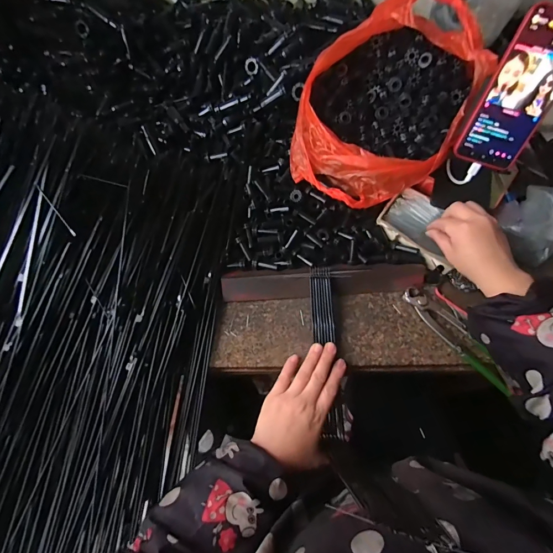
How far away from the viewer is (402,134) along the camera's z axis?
18.44 inches

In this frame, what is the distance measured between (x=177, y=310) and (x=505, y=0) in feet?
2.26

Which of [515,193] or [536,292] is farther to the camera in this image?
[515,193]

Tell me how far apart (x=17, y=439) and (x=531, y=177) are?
810 millimetres

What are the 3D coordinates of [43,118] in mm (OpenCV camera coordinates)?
(-306, -208, 425)

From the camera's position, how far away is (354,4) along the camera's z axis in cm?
61.5

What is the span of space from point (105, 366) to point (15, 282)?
0.14 m

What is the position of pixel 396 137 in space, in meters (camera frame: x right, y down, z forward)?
(0.172, -0.198, 0.471)

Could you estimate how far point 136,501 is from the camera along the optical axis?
352 mm

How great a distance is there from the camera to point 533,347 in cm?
33.4

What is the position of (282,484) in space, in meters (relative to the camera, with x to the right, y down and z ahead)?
(0.006, 0.214, 0.333)

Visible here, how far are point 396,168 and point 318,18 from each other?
36.7 centimetres

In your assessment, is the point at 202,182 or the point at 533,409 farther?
the point at 202,182

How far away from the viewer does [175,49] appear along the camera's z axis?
0.60 metres

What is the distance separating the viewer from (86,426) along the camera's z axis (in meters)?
0.37

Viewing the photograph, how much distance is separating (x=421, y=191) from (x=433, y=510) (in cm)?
42.1

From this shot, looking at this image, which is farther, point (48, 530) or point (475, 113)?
point (475, 113)

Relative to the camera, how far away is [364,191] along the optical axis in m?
0.47

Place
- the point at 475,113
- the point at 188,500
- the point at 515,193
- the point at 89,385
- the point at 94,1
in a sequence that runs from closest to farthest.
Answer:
the point at 188,500
the point at 89,385
the point at 475,113
the point at 515,193
the point at 94,1

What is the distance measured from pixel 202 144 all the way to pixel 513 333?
1.612 ft

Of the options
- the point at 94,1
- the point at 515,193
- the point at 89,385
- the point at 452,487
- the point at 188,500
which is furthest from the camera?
the point at 94,1

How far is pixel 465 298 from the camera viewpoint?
18.38 inches

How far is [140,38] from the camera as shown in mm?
589
